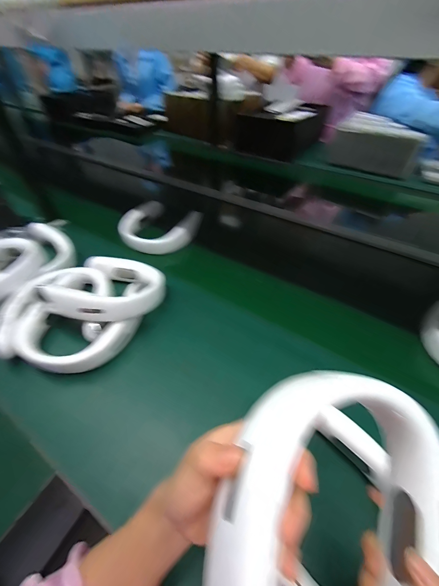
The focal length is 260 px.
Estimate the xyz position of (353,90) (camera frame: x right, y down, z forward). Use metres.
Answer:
(0.663, -1.000, 1.271)

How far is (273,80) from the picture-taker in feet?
5.007

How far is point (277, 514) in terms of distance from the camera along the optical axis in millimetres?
143

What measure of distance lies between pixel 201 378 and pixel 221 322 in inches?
4.91

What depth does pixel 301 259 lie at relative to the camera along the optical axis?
1.141 meters

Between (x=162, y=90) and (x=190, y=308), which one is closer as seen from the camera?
(x=190, y=308)

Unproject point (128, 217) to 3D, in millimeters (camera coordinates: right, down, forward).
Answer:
(-257, -215, 732)

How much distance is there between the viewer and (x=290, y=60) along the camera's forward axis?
121.9 centimetres

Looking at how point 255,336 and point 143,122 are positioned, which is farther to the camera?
point 143,122

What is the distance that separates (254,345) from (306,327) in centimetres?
11.7

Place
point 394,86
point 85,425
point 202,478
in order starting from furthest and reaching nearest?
1. point 394,86
2. point 85,425
3. point 202,478

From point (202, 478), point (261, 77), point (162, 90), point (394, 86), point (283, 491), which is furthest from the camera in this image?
point (162, 90)

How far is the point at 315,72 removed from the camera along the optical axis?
129.4 cm

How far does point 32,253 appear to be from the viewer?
548mm

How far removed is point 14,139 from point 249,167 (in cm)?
105.5

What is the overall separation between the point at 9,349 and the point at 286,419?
46.8 cm

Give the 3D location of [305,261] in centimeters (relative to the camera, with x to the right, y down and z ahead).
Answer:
(37.9, -13.8, 113.5)

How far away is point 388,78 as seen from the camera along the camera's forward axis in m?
1.183

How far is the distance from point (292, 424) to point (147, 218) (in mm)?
724

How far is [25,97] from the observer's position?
1769mm

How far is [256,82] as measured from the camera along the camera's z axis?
1.516 metres

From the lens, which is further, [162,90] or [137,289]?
[162,90]

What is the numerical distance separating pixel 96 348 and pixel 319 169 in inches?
54.47
